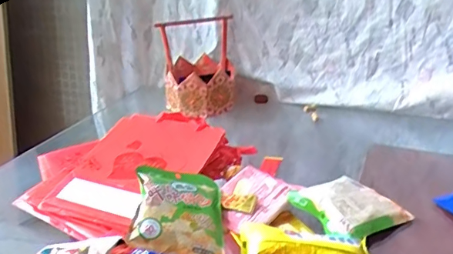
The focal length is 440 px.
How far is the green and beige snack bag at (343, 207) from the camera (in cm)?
64.6
